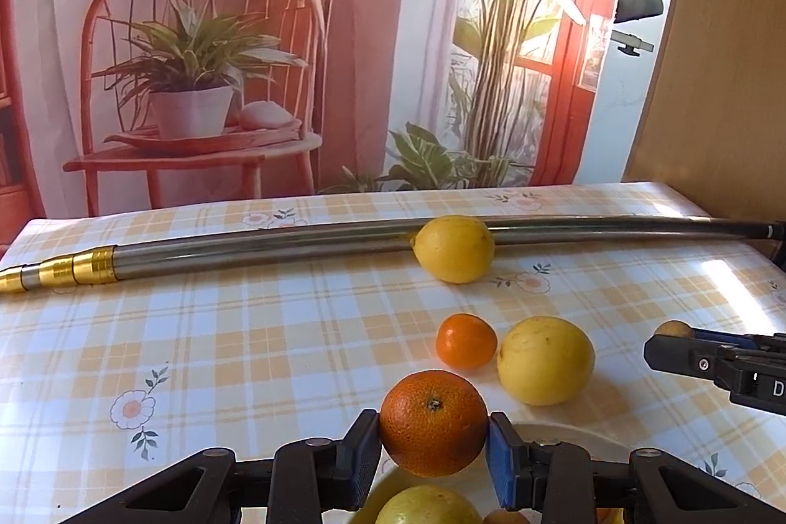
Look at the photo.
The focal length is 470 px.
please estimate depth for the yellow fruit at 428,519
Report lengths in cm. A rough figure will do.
17 centimetres.
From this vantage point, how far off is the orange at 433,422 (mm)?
Estimated at 137 millimetres.
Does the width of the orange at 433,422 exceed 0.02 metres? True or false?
True
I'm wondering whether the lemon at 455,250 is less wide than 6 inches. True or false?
True
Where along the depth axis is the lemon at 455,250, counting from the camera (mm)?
It's roughly 349 millimetres from the lens.
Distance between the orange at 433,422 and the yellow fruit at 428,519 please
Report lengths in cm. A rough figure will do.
Close to 6 centimetres.
